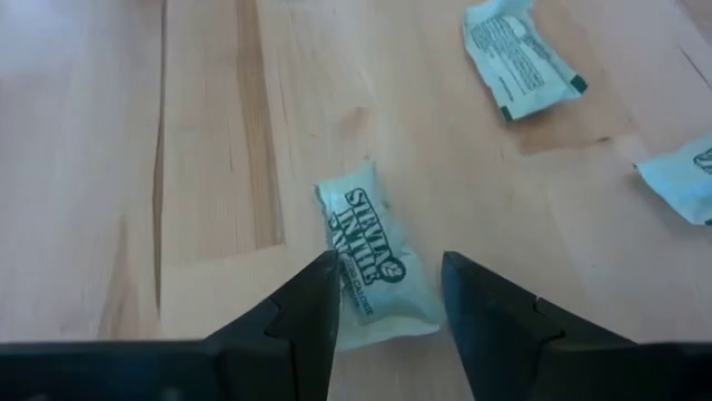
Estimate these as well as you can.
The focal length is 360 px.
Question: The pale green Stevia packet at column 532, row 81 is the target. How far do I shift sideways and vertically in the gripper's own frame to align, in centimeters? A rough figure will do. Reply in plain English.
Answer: Move the gripper 5 centimeters to the right and 5 centimeters up.

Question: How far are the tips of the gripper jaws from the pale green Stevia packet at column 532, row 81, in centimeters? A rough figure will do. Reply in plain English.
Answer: That's about 9 centimeters.

